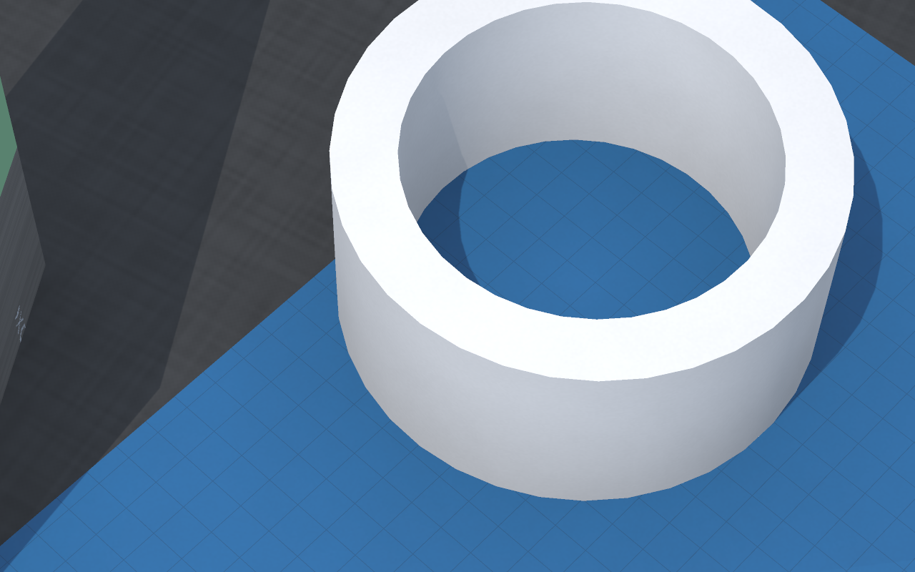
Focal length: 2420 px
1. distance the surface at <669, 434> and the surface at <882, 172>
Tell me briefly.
Close to 9.8 cm.
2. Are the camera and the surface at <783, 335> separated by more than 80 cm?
nope
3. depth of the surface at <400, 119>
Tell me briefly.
Close to 47.8 cm.
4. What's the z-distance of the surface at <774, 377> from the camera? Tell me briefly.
47.6 cm from the camera.
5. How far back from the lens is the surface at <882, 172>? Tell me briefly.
Maybe 53.1 cm.
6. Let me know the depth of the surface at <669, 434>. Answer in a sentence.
It's roughly 46.9 cm from the lens.
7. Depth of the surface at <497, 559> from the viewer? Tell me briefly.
48.0 cm, roughly.
